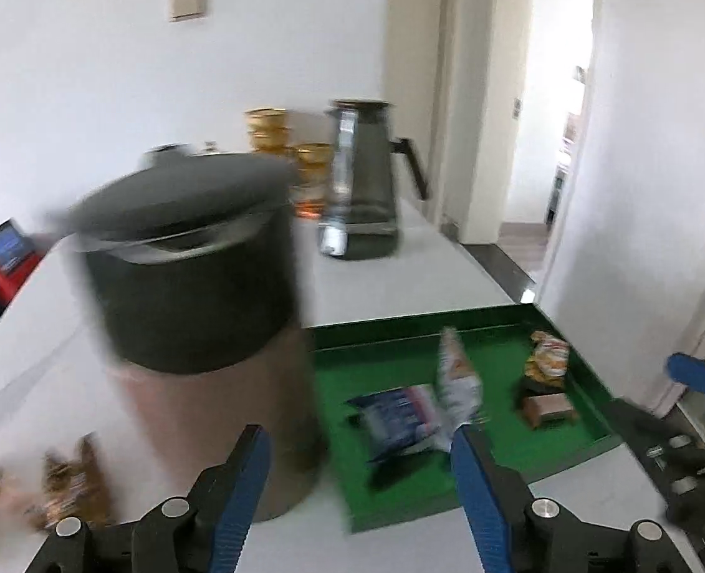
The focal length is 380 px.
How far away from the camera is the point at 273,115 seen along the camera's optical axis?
794 millimetres

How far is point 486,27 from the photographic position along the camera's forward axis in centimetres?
176.5

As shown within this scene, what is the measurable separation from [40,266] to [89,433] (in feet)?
1.732

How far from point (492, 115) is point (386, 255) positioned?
190.4 centimetres

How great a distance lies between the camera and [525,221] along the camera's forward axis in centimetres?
267.3

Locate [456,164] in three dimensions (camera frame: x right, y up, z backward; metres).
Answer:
(0.670, 0.807, -2.354)

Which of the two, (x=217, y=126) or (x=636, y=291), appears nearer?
(x=217, y=126)

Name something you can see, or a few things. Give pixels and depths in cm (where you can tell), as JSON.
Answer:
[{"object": "orange chip bag", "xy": [546, 360], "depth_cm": 36.7}, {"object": "tall white packet", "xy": [455, 381], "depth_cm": 35.6}, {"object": "blue-white packet", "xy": [399, 416], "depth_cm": 30.4}, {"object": "black lid", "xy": [206, 338], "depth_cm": 16.7}, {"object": "green tray", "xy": [593, 444], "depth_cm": 28.0}, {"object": "dark glass pitcher", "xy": [362, 182]}]

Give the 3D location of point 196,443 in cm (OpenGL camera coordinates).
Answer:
(-9.5, -9.2, -20.3)

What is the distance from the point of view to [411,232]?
2.328 ft

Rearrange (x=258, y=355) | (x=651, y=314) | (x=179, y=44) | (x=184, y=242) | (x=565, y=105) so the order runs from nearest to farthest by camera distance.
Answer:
(x=184, y=242) < (x=258, y=355) < (x=179, y=44) < (x=651, y=314) < (x=565, y=105)

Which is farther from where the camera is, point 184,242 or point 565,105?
point 565,105

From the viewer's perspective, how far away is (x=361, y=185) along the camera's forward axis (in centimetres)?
56.5

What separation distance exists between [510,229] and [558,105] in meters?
1.057

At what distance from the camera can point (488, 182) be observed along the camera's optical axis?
2.300m

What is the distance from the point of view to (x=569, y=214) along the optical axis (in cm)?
144.8

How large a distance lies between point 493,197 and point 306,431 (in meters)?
2.422

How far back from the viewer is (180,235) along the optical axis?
13.9 centimetres
